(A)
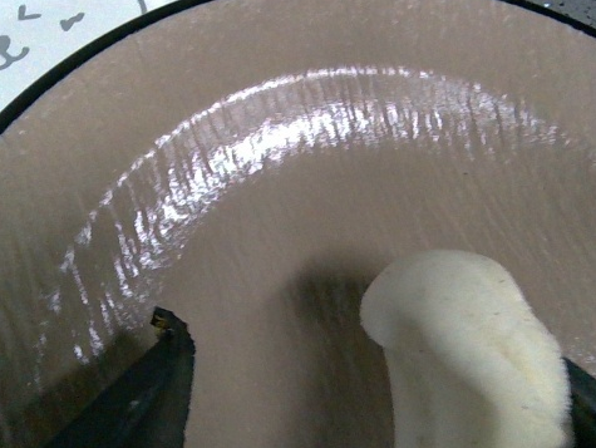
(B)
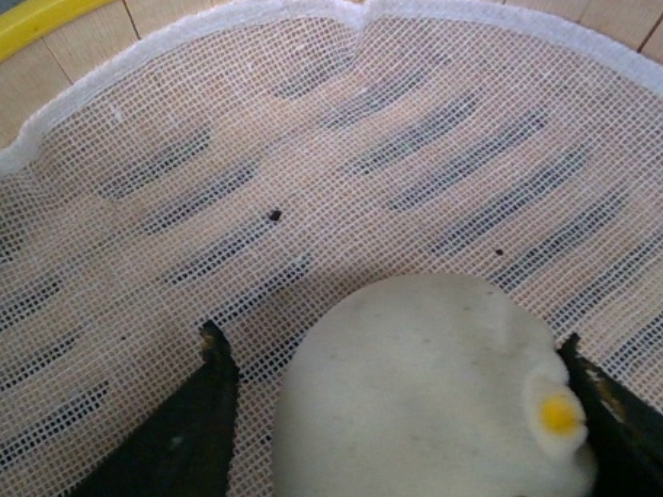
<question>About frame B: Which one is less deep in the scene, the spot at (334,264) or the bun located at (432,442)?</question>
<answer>the bun located at (432,442)</answer>
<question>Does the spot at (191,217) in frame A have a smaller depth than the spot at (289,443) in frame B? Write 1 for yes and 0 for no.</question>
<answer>0</answer>
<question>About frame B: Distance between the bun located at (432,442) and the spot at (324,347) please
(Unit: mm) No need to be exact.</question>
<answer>20 millimeters</answer>
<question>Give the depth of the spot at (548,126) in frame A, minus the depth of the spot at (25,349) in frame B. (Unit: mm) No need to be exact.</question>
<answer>22 millimeters</answer>
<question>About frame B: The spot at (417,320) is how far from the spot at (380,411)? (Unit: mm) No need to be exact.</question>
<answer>14 millimeters</answer>
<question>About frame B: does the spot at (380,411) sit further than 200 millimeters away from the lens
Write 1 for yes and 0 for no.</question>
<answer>0</answer>
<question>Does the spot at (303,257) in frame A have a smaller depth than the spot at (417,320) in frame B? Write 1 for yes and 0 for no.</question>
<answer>0</answer>
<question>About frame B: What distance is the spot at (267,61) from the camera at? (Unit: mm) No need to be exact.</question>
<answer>136 millimeters</answer>
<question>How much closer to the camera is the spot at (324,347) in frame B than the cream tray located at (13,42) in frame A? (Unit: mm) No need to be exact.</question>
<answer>104 millimeters</answer>
